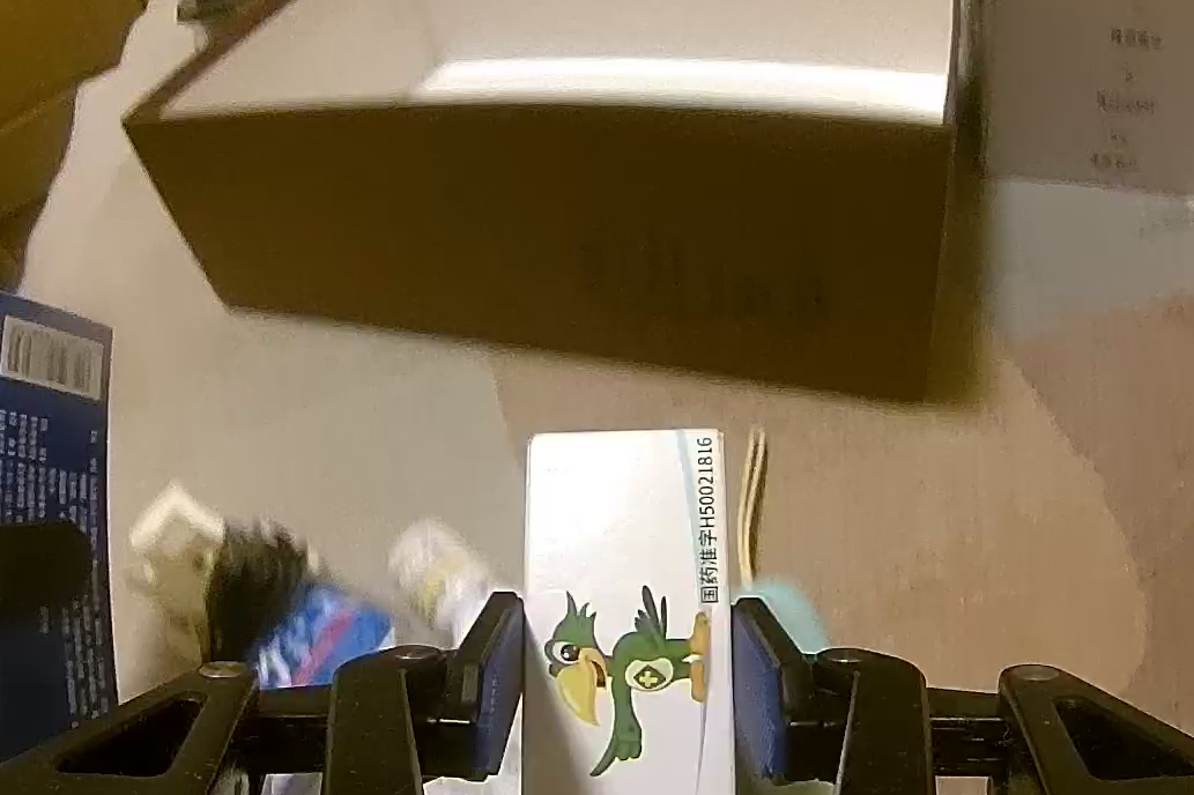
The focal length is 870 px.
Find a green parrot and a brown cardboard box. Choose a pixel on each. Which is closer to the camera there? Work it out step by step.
Green parrot: pixel (644, 661), depth ≈ 13.0 cm
Brown cardboard box: pixel (600, 124), depth ≈ 24.9 cm
Compare the depths: 13.0 < 24.9
Closer to the camera: green parrot
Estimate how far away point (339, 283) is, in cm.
35.9
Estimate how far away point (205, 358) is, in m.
0.39
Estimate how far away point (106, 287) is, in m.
0.45
